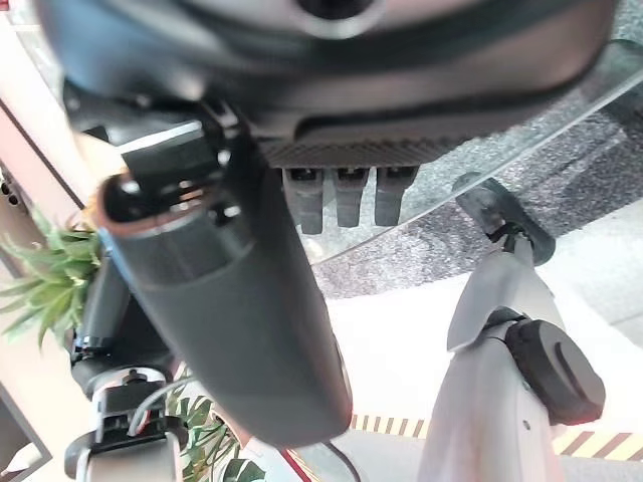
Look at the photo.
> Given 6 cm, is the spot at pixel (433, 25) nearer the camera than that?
yes
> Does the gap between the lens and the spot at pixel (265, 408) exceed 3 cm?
yes
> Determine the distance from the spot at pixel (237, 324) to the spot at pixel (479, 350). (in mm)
270 mm
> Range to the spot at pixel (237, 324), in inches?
2.9 in
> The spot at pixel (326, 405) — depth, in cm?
8.8 cm
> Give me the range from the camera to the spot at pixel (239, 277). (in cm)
6.9 cm
